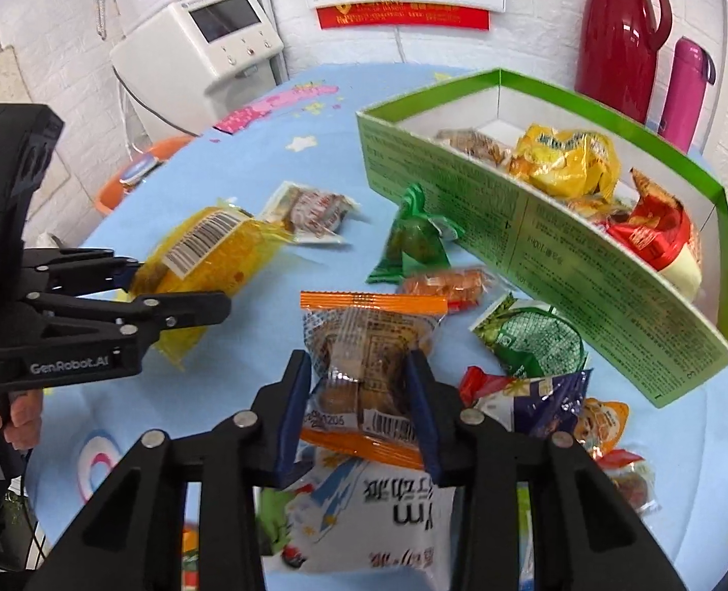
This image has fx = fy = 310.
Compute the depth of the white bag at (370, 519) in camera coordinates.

Approximately 9.5 centimetres

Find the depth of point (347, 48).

Approximately 52.4 centimetres

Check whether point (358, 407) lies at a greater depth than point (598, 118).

No

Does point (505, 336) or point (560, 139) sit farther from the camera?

Point (560, 139)

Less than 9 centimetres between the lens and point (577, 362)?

No

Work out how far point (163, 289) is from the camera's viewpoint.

Approximately 14.6 centimetres

